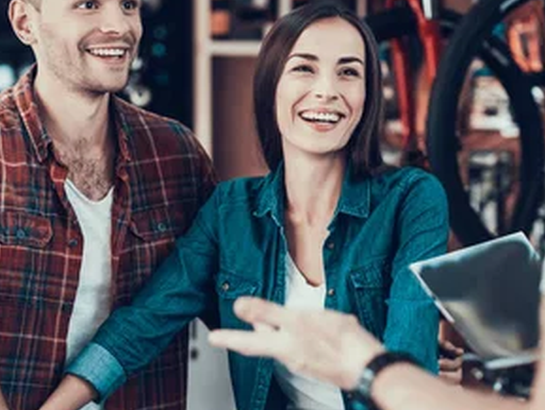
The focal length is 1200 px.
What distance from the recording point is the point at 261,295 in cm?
172

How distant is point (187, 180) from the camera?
1909 millimetres

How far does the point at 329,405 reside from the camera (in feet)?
5.56

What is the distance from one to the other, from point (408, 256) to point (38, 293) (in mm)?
531

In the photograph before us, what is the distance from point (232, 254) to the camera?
69.1 inches

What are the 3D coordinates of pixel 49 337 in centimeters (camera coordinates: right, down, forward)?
(-32, 19, 173)

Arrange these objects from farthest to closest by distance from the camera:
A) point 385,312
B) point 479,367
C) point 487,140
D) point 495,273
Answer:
1. point 487,140
2. point 479,367
3. point 385,312
4. point 495,273

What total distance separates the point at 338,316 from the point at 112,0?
1081 mm

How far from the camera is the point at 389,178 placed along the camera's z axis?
5.86ft

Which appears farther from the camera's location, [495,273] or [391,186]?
[391,186]

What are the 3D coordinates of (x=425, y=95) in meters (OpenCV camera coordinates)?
(0.44, -0.32, 3.45)

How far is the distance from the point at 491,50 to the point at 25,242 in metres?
1.77

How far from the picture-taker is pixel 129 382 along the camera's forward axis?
5.86ft

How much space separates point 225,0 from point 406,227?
7.00 feet

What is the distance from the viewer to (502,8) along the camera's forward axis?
294cm

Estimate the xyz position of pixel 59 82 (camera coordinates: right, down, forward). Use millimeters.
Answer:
(-323, -186, 1836)

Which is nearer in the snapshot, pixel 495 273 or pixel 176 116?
pixel 495 273

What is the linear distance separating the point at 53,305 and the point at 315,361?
0.92 m

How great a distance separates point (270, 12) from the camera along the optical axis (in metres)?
3.74

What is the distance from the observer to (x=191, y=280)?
5.79 feet

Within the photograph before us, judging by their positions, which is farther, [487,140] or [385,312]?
[487,140]

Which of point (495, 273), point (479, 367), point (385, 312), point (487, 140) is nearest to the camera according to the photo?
point (495, 273)

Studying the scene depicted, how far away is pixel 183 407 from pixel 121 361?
0.73ft
